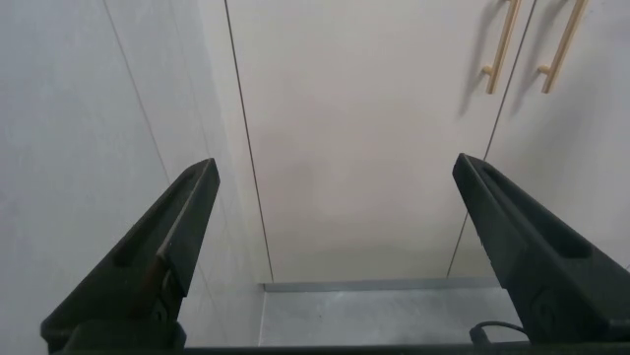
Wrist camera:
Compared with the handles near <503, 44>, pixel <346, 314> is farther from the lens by 353 millimetres.
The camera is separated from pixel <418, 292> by 824 millimetres.
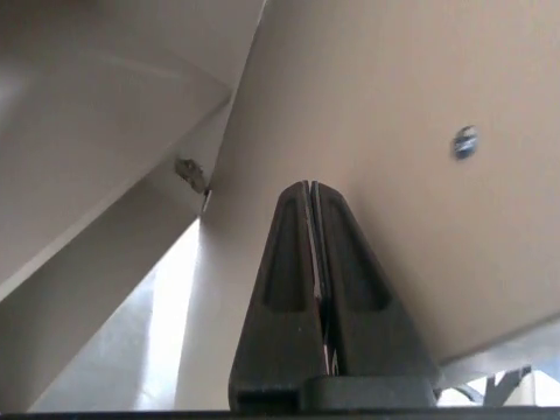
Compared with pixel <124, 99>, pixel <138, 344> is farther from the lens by 242 millimetres.
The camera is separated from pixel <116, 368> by 622 millimetres.
